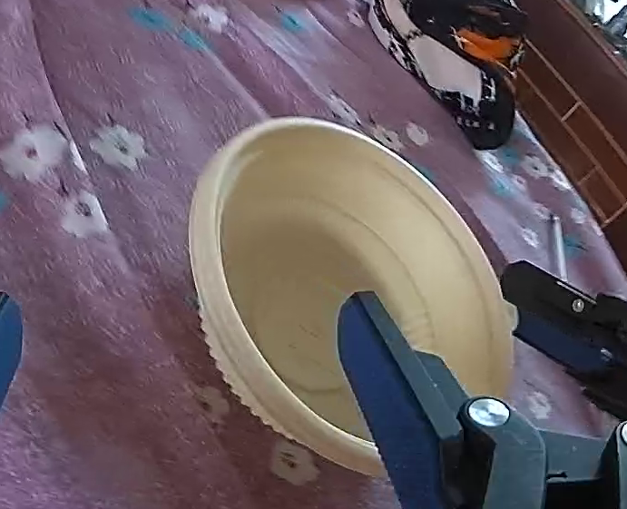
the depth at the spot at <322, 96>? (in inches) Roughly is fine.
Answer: 13 in
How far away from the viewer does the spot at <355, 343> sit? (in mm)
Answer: 113 mm
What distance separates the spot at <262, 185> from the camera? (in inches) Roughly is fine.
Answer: 9 in
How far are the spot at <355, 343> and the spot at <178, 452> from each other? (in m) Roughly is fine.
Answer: 0.08 m
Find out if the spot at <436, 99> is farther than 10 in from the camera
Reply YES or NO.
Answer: YES
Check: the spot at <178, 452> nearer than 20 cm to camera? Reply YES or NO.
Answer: YES
